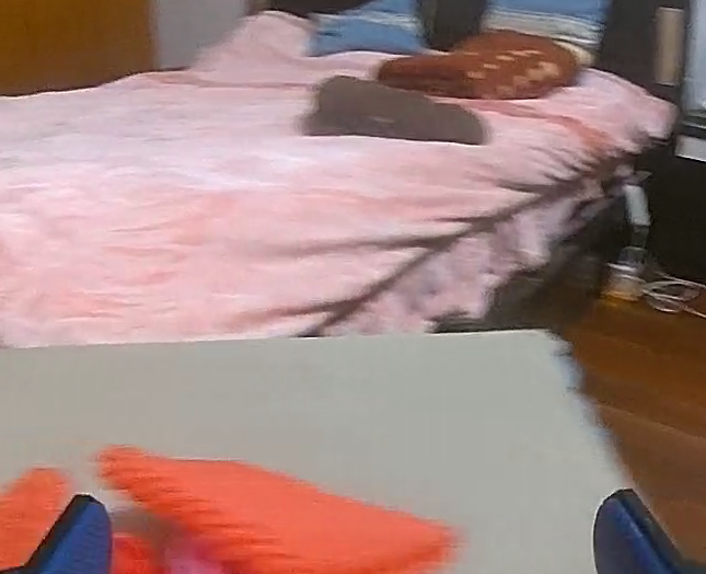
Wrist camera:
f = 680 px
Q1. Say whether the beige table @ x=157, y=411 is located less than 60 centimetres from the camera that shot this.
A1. Yes.

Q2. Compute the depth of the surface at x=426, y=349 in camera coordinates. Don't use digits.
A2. Fifty centimetres.

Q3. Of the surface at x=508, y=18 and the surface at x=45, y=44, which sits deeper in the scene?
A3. The surface at x=45, y=44.

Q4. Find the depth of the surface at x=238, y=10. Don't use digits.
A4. Three hundred four centimetres.

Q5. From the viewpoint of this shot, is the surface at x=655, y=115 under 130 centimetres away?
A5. No.

